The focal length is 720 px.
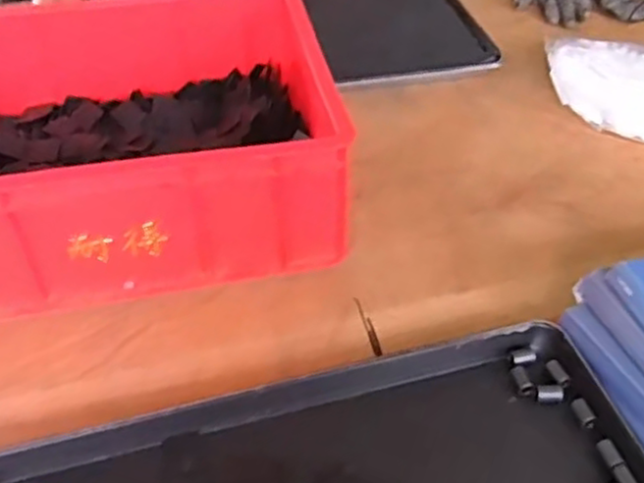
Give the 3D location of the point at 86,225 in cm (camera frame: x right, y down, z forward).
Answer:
(-18.5, -1.3, 58.4)

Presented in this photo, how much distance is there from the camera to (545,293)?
2.101ft

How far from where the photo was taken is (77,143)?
73.6cm

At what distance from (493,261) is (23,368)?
417 mm

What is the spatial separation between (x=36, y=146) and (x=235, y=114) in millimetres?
197

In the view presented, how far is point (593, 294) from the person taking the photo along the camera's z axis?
578mm

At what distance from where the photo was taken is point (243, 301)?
0.639 meters

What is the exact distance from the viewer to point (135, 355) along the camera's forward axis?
1.969ft

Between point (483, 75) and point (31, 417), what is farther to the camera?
point (483, 75)

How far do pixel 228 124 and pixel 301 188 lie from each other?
0.191 meters

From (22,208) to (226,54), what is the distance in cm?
32.7

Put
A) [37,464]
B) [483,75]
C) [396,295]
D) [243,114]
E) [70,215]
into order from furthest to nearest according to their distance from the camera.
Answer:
[483,75] > [243,114] > [396,295] > [70,215] > [37,464]

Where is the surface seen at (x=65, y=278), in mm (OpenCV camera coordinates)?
(-213, 30, 619)

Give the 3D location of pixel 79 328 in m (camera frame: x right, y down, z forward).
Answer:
(-0.202, 0.072, 0.619)

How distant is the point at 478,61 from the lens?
3.012 ft

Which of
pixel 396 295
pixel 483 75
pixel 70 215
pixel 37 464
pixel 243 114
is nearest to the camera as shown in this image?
pixel 37 464

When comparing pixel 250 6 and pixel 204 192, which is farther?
pixel 250 6

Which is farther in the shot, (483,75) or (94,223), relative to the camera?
(483,75)

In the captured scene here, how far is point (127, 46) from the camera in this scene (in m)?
0.797

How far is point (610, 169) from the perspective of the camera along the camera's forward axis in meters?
0.778

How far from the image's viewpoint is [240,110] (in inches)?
29.84

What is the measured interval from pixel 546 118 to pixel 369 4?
33.1 centimetres

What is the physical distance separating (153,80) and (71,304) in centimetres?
30.5
